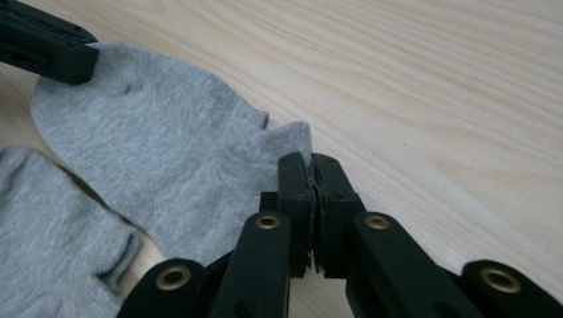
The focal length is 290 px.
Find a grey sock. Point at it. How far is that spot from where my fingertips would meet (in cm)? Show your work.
Where the fingertips would meet: at (303, 175), depth ≈ 11.2 cm
Grey sock: at (153, 130), depth ≈ 14.3 cm
Forward = object depth - fingertip depth = 14.3 - 11.2 = 3.1 cm
Right of the fingertips ≈ -7.2 cm
Down from the fingertips ≈ -2.1 cm
Distance = √(forward² + right² + down²) = √(3.1² + (-7.2)² + (-2.1)²) = 8.1 cm
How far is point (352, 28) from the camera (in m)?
0.181
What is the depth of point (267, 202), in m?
0.084
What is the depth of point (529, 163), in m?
0.130
